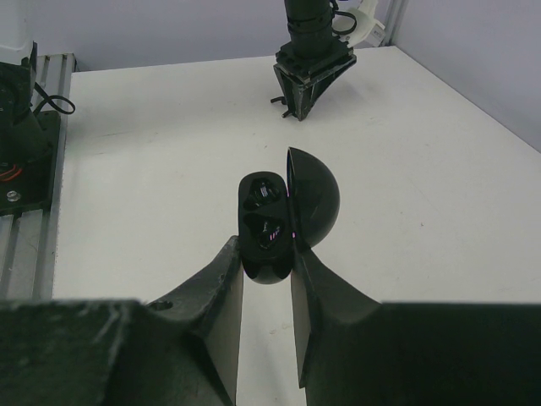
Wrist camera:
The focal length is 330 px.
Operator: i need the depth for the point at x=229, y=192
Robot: 16.4 in.
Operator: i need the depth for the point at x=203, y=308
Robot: 2.9 in.
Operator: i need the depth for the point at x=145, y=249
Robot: 13.8 in.
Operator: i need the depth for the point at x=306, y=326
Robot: 3.6 in.
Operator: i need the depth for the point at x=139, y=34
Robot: 25.7 in.
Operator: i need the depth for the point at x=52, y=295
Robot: 12.2 in.
